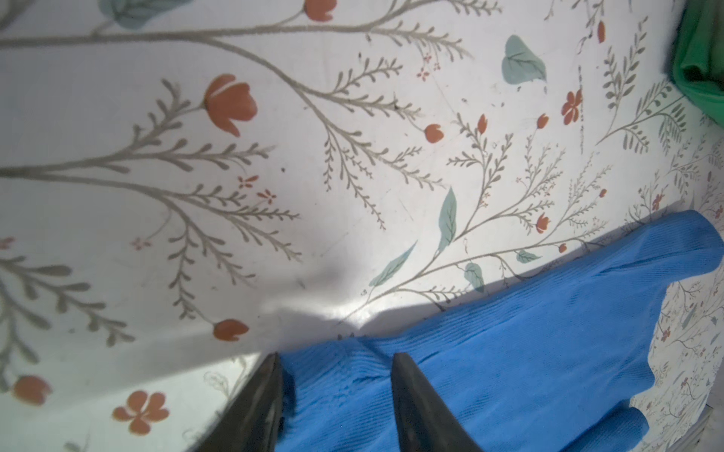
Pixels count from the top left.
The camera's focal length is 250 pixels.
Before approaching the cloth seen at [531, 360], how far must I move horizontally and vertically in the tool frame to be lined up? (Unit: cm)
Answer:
13 cm to the right, then 7 cm down
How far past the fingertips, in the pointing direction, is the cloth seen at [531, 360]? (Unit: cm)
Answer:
~5 cm
